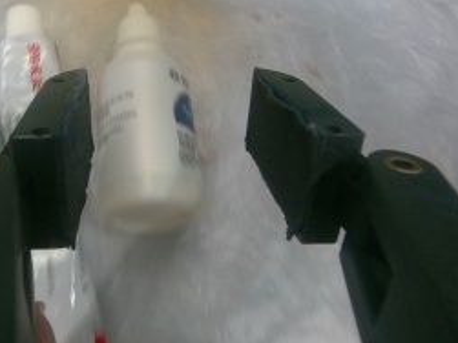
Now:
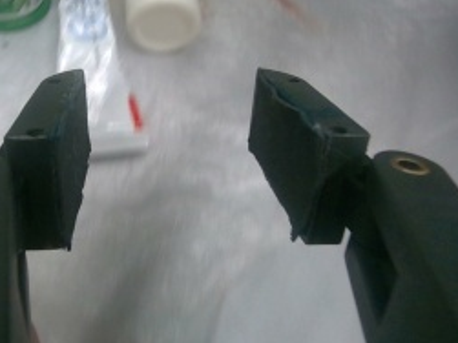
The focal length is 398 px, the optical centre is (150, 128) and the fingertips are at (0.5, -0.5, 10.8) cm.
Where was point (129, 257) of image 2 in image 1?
out of view
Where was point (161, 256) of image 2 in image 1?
out of view
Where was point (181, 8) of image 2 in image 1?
[179, 201]
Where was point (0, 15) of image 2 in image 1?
out of view
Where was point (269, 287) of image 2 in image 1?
out of view
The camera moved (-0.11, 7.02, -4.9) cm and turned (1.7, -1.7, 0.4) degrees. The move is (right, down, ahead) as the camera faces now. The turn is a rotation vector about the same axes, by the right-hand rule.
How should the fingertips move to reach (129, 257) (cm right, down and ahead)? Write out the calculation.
Same point in image 1: out of view, so can't triangulate
Depth by eye ~ 12.8 cm
Right of the camera = (x - centre x) * depth / focal length = (129 - 150) * 12.8 / 398 = -0.7 cm
Down from the camera = (y - centre y) * depth / focal length = (257 - 128) * 12.8 / 398 = 4.1 cm
From the fingertips = (right, down, depth) - fingertips = (-0.7, 4.1, 12.8) - (0.5, -0.5, 10.8) = (-1.2, 4.6, 2.0) cm
Between the fingers? no
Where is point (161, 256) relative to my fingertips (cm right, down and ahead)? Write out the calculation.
Same point in image 1: out of view, so can't triangulate
Depth by eye ~ 13.0 cm
Right of the camera = (x - centre x) * depth / focal length = (161 - 150) * 13.0 / 398 = 0.4 cm
Down from the camera = (y - centre y) * depth / focal length = (256 - 128) * 13.0 / 398 = 4.2 cm
From the fingertips = (right, down, depth) - fingertips = (0.4, 4.2, 13.0) - (0.5, -0.5, 10.8) = (-0.1, 4.7, 2.2) cm
Between the fingers? no
